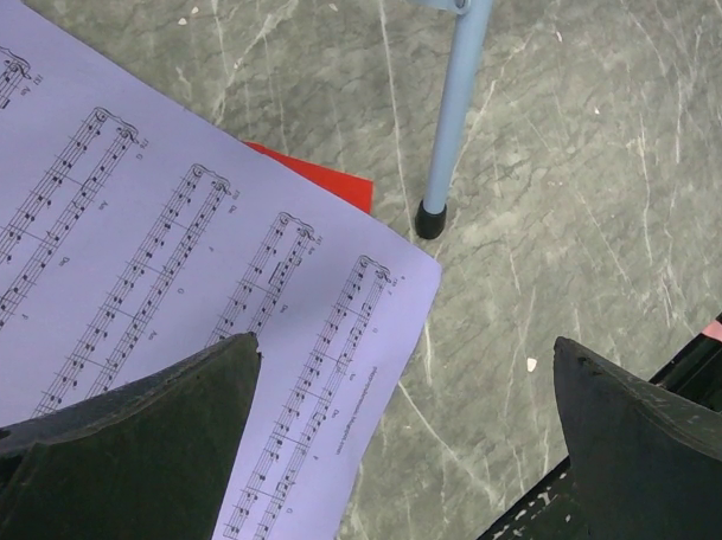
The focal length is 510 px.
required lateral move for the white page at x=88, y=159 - left
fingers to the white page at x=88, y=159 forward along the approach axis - 130 mm
